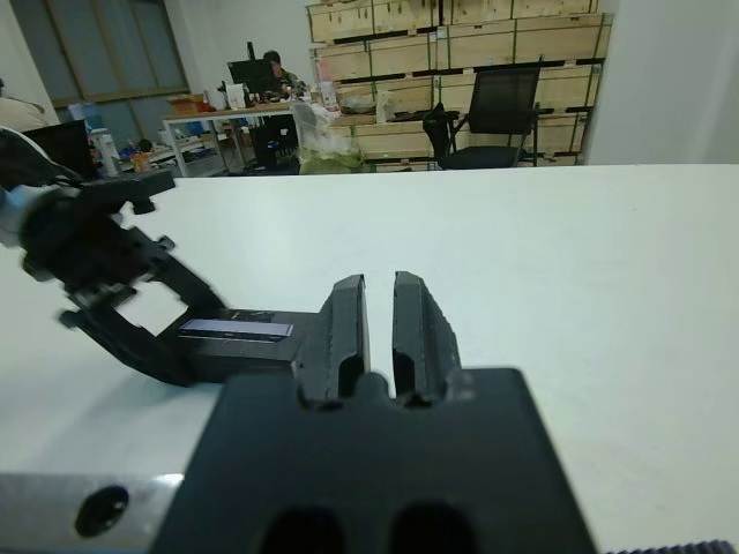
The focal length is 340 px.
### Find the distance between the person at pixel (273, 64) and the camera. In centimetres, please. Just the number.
329.2

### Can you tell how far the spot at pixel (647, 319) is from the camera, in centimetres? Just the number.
26.4

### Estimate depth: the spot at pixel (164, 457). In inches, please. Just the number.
7.7

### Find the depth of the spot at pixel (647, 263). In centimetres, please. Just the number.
33.2

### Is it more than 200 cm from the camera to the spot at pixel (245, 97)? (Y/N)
Y.

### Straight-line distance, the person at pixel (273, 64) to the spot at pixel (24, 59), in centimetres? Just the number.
217.7

